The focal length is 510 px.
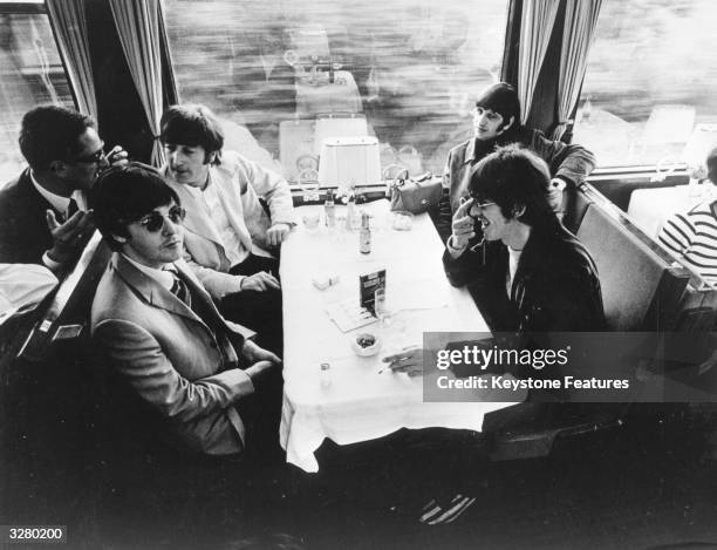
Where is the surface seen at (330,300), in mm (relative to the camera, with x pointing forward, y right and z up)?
(2180, -117, -109)

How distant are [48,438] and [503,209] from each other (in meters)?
1.79

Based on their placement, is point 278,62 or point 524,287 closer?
point 524,287

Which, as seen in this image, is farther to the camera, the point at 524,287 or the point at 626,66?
the point at 626,66

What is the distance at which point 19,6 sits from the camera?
2.60 m

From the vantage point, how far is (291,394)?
1740 millimetres

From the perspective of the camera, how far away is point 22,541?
5.92 ft

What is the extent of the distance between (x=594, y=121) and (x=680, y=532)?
2.47 m

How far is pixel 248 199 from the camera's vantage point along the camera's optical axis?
2875 mm

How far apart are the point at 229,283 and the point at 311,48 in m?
1.53

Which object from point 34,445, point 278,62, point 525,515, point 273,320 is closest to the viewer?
point 34,445

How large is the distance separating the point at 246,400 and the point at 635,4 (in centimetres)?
318

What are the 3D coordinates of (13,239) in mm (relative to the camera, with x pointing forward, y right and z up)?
(2238, -1502, 153)

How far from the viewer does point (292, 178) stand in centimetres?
340

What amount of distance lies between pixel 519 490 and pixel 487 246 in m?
1.07

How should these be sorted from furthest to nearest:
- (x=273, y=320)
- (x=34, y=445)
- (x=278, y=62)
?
(x=278, y=62) > (x=273, y=320) > (x=34, y=445)

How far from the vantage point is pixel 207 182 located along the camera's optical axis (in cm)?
266

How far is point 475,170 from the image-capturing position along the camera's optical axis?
202cm

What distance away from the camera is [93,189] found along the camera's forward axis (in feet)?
5.79

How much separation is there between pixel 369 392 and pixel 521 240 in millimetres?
858

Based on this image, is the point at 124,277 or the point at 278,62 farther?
the point at 278,62

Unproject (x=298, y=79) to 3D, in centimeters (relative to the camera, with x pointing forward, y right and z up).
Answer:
(318, -37, 121)

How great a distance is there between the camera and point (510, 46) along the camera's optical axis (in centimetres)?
315
